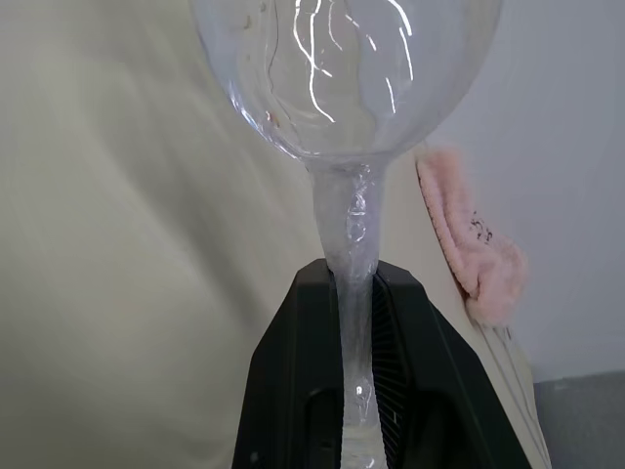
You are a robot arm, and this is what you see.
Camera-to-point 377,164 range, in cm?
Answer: The camera is 8.8 cm from point 377,164.
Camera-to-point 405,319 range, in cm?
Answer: The camera is 6.8 cm from point 405,319.
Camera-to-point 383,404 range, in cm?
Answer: The camera is 7.2 cm from point 383,404.
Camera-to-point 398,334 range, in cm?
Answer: The camera is 6.6 cm from point 398,334.
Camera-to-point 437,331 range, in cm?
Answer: The camera is 6.7 cm from point 437,331.
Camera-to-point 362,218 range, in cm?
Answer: The camera is 8.5 cm from point 362,218.
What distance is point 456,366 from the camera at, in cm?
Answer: I'd say 6.2 cm.
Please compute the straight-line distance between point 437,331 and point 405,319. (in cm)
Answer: ~0.6 cm
